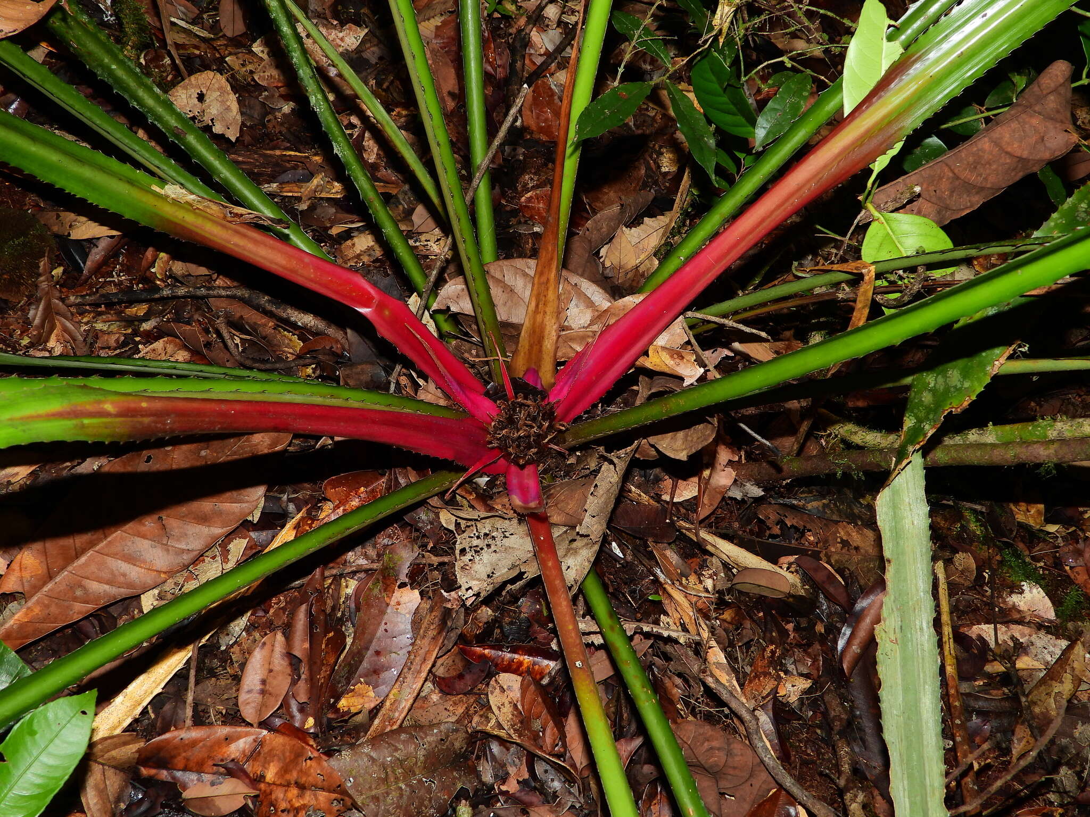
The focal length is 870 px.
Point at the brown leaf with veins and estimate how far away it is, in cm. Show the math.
Location: (993, 153)
Opposite edges: (877, 208), (1070, 99)
Apparent size = √((1070 − 877)² + (208 − 99)²) = 222 px
Physical size ≈ 17.2 cm
Depth = focal length × physical size / apparent size = 870 × 17.2 / 222 = 67.4 cm
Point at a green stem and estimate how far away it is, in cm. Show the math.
Location: (849, 276)
Opposite edges: (692, 318), (1052, 240)
Apparent size = √((1052 − 692)² + (318 − 240)²) = 368 px
Physical size ≈ 27.4 cm
Depth = focal length × physical size / apparent size = 870 × 27.4 / 368 = 64.8 cm
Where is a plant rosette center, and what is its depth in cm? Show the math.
Location: (526, 427)
Opposite edges: (514, 464), (535, 389)
Apparent size = √((535 − 514)² + (464 − 389)²) = 78 px
Physical size ≈ 6.2 cm
Depth = focal length × physical size / apparent size = 870 × 6.2 / 78 = 69.2 cm
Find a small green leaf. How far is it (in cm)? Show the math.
Location: (693, 128)
Opposite edges: (668, 80), (714, 175)
Apparent size = √((714 − 668)² + (175 − 80)²) = 106 px
Physical size ≈ 8.2 cm
Depth = focal length × physical size / apparent size = 870 × 8.2 / 106 = 67.3 cm
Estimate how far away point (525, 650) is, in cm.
75.1
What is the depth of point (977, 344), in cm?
59.3
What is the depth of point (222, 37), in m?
0.908
